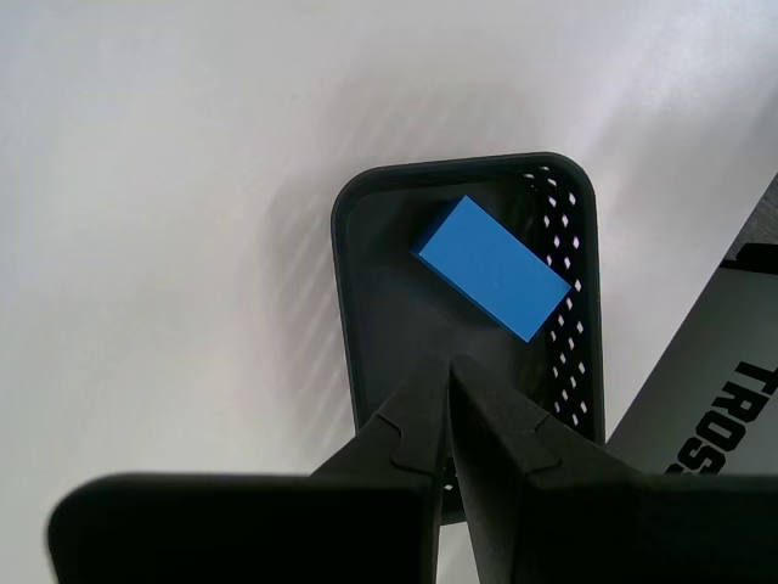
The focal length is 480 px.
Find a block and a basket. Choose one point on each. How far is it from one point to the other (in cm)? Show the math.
Block: at (491, 268), depth ≈ 25.3 cm
Basket: at (345, 318), depth ≈ 24.4 cm
Gap across the image ≈ 8.1 cm
Depth gap = 25.3 - 24.4 = 0.9 cm
Distance = sqrt(gap across the image^2 + depth gap^2) = sqrt(8.1^2 + 0.9^2) = 8.1 cm
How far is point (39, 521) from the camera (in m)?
0.27
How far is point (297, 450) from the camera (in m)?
0.29
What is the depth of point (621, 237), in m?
0.32
